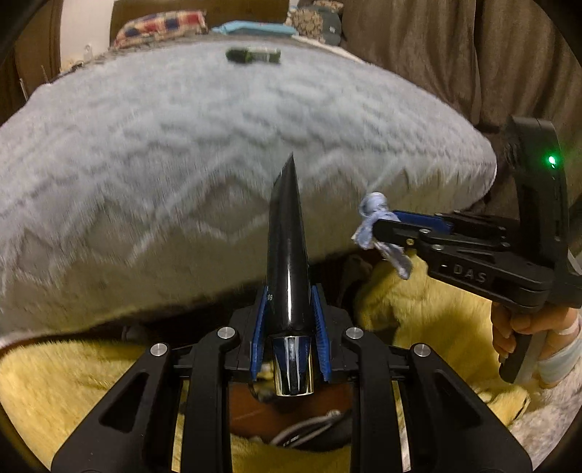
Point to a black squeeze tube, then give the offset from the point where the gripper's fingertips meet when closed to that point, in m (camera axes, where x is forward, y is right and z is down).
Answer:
(287, 247), offset (-0.014, -0.002, -0.028)

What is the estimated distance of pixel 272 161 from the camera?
16.6cm

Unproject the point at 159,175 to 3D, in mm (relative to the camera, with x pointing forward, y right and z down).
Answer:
(132, -91, -41)

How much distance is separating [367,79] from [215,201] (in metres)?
0.416

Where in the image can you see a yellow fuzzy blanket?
(73,381)

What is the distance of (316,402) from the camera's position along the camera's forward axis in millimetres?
425

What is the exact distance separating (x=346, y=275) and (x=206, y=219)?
0.547 meters

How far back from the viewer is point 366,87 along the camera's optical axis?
279 millimetres

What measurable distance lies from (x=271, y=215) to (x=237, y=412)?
1.647ft

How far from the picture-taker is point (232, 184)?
0.515ft

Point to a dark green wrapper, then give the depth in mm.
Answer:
(253, 55), 290 mm

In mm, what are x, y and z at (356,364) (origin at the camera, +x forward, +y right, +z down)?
(65, 22, 44)

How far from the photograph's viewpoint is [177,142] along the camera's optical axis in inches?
5.38

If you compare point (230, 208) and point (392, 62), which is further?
point (392, 62)

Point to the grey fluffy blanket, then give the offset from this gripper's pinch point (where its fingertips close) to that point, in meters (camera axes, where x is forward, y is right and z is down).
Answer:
[181,145], offset (0.007, -0.078, -0.098)

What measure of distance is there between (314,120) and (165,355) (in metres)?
0.197

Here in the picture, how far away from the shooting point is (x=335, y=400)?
1.424 feet

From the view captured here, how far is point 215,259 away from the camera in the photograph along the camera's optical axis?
7.45 inches

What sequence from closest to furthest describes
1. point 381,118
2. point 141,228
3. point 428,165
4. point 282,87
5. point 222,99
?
point 141,228, point 222,99, point 282,87, point 381,118, point 428,165

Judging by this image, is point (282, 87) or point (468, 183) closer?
point (282, 87)

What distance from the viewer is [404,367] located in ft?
0.204
